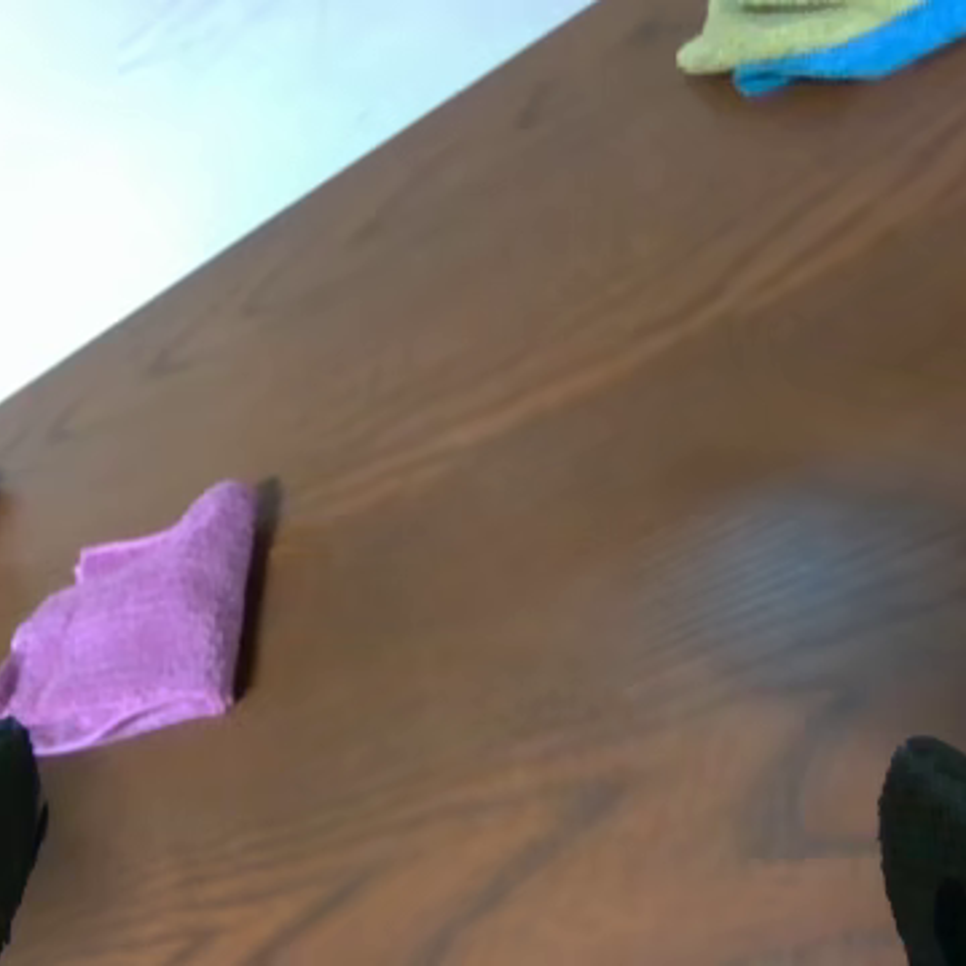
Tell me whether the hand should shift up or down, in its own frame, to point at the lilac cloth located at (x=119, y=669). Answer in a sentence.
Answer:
Move the gripper down.
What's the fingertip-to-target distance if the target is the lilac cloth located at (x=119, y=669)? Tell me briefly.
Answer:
38.0 cm from the fingertips.
